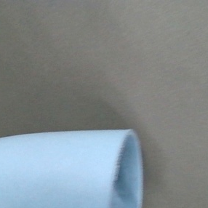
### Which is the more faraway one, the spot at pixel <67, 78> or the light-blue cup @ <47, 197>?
the spot at pixel <67, 78>

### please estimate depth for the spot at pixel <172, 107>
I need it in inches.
7.1in

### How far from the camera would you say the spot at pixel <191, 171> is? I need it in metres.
0.180m

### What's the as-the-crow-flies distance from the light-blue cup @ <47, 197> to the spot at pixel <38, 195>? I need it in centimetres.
0.4cm

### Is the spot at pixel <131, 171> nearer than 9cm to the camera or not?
no

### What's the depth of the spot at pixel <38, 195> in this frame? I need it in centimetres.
12.7cm

